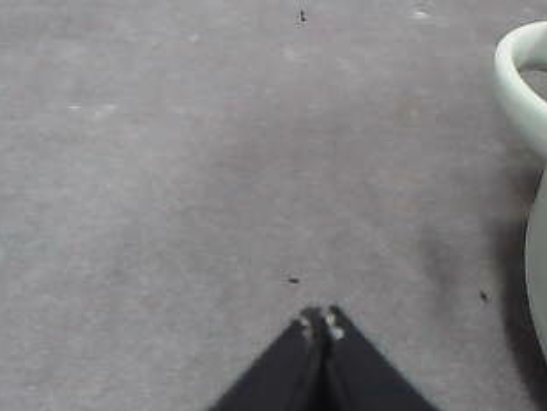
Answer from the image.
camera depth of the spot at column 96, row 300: 30 centimeters
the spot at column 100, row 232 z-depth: 33 centimeters
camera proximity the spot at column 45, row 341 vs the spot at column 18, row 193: the spot at column 45, row 341
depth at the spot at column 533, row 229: 27 centimeters
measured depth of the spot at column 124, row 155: 37 centimeters
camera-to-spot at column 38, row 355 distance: 28 centimeters
